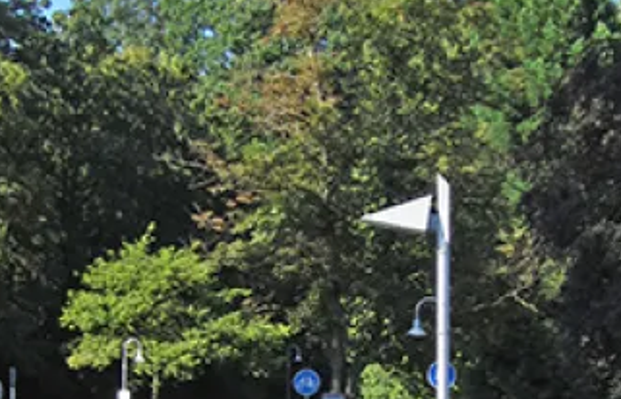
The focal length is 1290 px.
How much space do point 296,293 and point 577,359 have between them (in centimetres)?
1444

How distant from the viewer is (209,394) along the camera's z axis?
73.2 metres

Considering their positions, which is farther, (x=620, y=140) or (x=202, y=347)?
(x=202, y=347)

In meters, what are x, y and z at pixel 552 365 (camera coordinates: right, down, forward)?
(8.61, 5.88, 45.38)

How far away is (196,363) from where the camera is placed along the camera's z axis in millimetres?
58916

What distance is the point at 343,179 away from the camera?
33810mm

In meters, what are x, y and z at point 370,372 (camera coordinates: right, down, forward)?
(3.16, 9.12, 67.33)

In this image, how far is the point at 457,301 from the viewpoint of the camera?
35.4m

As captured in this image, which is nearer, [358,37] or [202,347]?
[358,37]

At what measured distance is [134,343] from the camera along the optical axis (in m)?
54.4

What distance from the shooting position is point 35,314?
63.4m

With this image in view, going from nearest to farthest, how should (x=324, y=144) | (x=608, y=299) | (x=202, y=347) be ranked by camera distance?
1. (x=608, y=299)
2. (x=324, y=144)
3. (x=202, y=347)

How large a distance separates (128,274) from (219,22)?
21593 mm

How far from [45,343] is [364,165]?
116 ft

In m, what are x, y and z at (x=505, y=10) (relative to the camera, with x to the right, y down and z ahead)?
(8.74, -8.41, 58.02)

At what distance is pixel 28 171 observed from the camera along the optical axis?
5641 centimetres

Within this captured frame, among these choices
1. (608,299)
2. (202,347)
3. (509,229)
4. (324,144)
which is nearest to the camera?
(608,299)

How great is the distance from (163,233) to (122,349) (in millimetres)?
13777

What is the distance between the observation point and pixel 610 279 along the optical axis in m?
22.3

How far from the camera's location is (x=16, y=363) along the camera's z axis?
61.5 metres

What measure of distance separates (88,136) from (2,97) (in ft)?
43.6

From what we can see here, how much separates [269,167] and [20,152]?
25.1 metres

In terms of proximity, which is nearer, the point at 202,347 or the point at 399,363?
the point at 399,363
